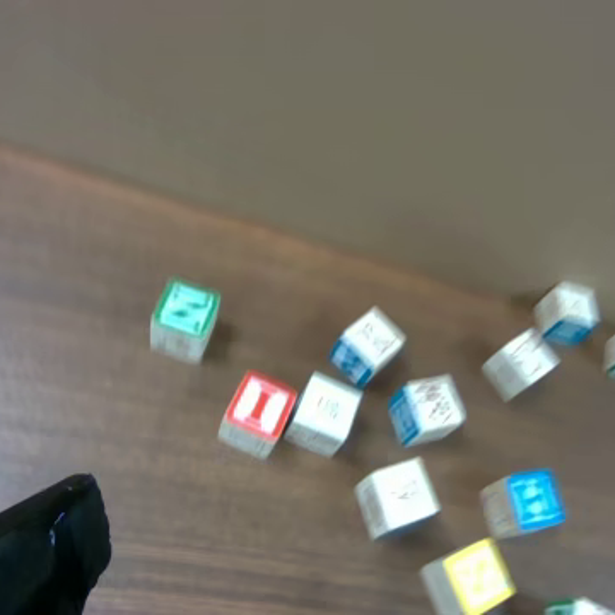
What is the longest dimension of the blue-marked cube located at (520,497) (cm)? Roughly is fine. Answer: close to 4 cm
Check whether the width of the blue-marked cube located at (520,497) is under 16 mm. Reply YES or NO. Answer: NO
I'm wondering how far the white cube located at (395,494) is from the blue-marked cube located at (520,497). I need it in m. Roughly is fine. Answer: Roughly 0.08 m.
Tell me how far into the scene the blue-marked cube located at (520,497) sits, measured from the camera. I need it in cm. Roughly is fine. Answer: 31 cm.
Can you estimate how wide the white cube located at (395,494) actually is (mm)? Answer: I'd estimate 41 mm.
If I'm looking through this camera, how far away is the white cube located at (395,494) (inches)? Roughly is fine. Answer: I'd estimate 11 in.
